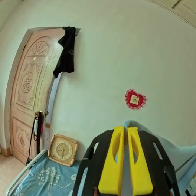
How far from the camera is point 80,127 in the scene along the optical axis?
1.656m

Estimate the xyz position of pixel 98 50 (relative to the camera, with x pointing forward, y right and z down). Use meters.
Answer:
(1.663, -0.019, -0.769)

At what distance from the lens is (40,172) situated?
114.7 centimetres

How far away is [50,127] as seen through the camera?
5.563ft

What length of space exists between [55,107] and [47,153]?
0.790m

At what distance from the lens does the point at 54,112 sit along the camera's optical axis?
1.695 meters

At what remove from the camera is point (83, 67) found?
1678mm

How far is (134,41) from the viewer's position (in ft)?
5.310

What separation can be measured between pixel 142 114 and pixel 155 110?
0.802 ft

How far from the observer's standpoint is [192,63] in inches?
59.95

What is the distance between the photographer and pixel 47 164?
1345mm

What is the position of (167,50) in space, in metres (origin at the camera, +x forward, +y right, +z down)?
(1.567, 1.147, -0.955)

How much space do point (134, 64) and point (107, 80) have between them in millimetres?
500

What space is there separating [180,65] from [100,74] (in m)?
1.460

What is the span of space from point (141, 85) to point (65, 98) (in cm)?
121.8

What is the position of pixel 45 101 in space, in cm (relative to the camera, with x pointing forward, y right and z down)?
(158.5, -81.4, 1.0)

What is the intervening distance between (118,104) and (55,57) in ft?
4.103

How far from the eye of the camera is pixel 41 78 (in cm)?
160.4
